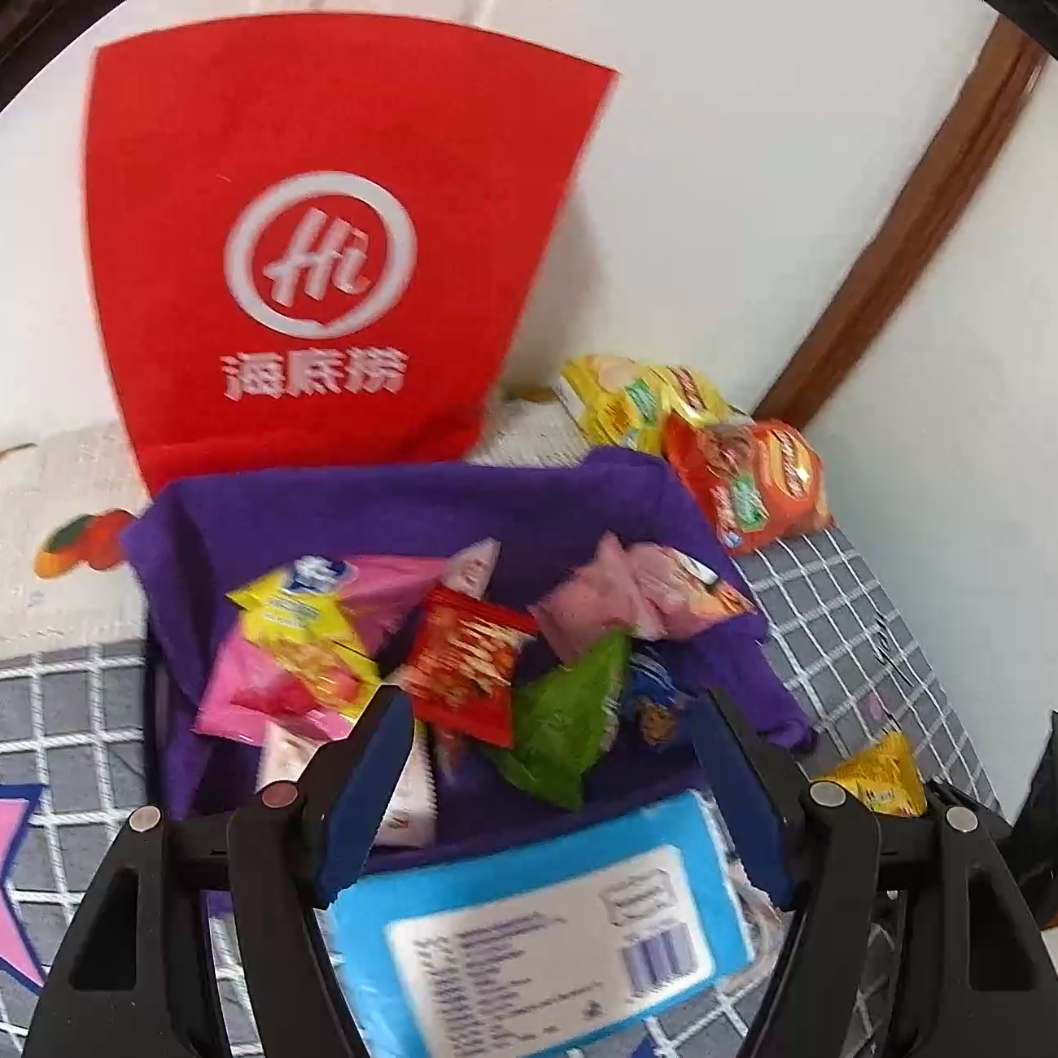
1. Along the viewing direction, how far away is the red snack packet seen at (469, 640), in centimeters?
Depth: 21.2 cm.
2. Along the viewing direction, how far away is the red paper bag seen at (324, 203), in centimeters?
Depth: 15.0 cm.
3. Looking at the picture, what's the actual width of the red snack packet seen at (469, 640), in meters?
Looks like 0.043 m.
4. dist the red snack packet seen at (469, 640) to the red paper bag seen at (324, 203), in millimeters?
Close to 201 mm.
